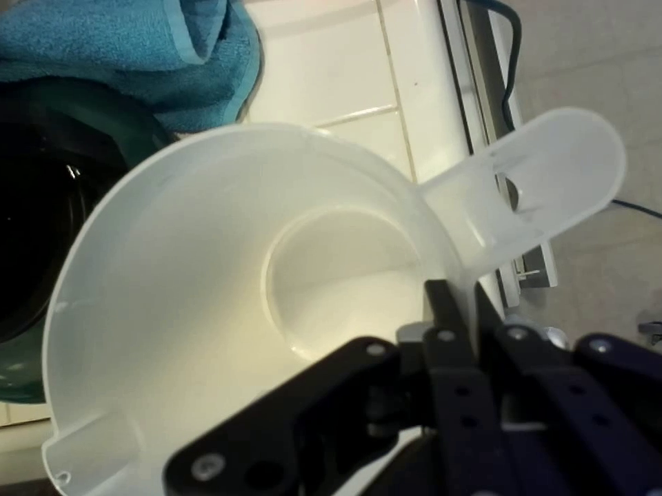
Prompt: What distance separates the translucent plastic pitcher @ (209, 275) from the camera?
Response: 21.9 centimetres

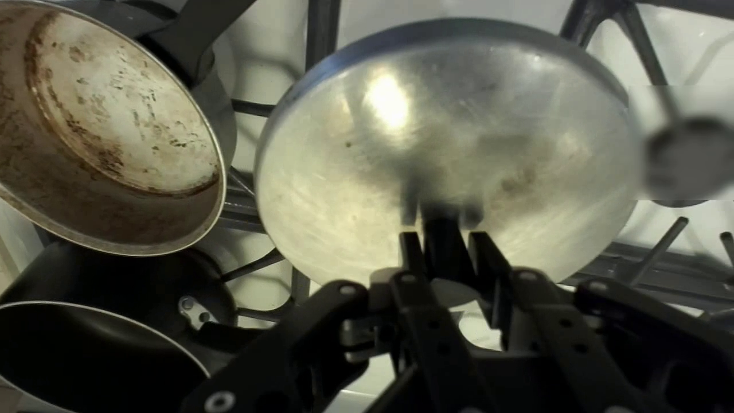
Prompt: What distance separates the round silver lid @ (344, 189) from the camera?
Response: 15.8 centimetres

